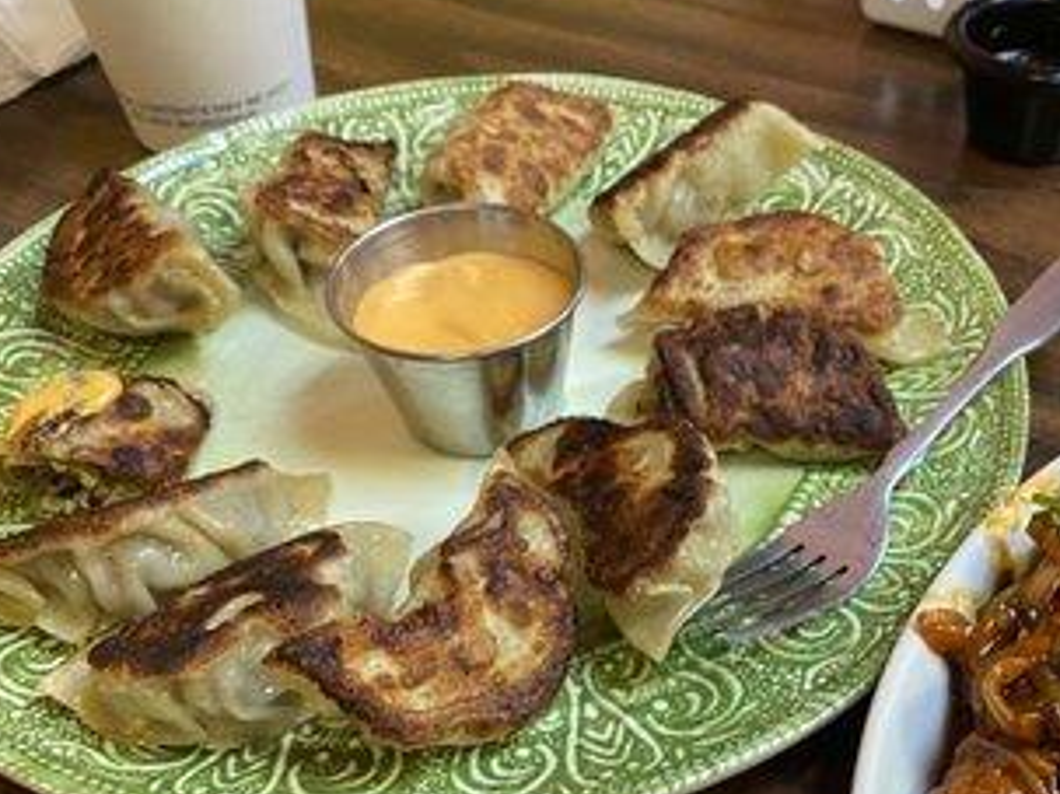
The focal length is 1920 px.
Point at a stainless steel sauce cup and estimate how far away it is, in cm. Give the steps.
Pixel: (463, 376)
Edge pixels: (421, 211), (502, 442)
Apparent span = sqrt((502 - 421)^2 + (442 - 211)^2) = 245 px
Physical span: about 6.3 cm
Depth = focal length * physical span / apparent span = 1920 * 6.3 / 245 = 49.4 cm
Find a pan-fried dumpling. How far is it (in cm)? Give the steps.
Pixel: (229, 645)
Edge pixels: (85, 722), (411, 540)
Apparent span = sqrt((411 - 85)^2 + (722 - 540)^2) = 373 px
Physical span: about 8.2 cm
Depth = focal length * physical span / apparent span = 1920 * 8.2 / 373 = 42.2 cm
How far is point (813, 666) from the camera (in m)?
0.434
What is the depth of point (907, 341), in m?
0.523
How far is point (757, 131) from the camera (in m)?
0.579
